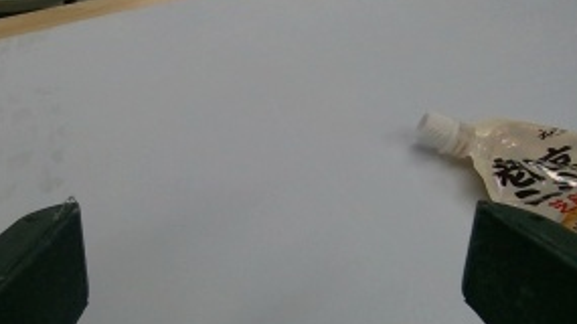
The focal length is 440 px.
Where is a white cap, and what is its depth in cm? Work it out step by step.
Location: (436, 128)
Opposite edges: (420, 125), (458, 140)
Apparent size = √((458 − 420)² + (140 − 125)²) = 41 px
Actual size ≈ 2.1 cm
Distance = focal length × actual size ÷ apparent size = 440 × 2.1 ÷ 41 = 22.5 cm
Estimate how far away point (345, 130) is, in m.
0.26
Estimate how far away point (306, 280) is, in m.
0.19
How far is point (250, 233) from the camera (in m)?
0.21
